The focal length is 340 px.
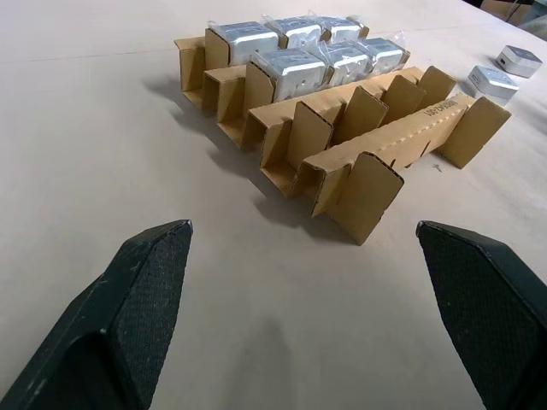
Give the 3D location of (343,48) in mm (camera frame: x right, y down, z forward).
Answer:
(47, -111, 238)

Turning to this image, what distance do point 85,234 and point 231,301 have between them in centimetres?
6.7

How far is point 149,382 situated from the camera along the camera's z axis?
0.069m

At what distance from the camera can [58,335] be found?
5.6 cm

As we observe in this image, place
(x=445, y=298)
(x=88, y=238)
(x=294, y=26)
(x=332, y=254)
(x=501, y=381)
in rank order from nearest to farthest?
(x=501, y=381) < (x=445, y=298) < (x=88, y=238) < (x=332, y=254) < (x=294, y=26)

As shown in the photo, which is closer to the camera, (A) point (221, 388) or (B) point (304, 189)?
(A) point (221, 388)

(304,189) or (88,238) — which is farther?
(304,189)

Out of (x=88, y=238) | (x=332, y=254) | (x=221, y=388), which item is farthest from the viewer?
(x=332, y=254)

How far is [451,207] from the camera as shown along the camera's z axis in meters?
0.223

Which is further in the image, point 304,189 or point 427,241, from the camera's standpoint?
point 304,189

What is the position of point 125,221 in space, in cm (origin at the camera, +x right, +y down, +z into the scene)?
(-6.7, 0.7, 15.0)

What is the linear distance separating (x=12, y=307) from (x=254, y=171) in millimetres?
127

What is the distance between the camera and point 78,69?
21.9 cm

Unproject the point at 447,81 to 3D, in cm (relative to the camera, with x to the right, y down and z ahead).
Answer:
(12.8, -9.4, 25.4)

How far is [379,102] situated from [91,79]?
18.2cm

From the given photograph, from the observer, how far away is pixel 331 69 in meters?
0.214

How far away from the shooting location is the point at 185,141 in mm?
200

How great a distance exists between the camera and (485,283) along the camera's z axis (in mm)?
71

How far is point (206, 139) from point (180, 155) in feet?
0.074

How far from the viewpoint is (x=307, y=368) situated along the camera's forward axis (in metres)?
0.126

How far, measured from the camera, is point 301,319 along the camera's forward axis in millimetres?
139

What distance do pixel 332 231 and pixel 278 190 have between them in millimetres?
38
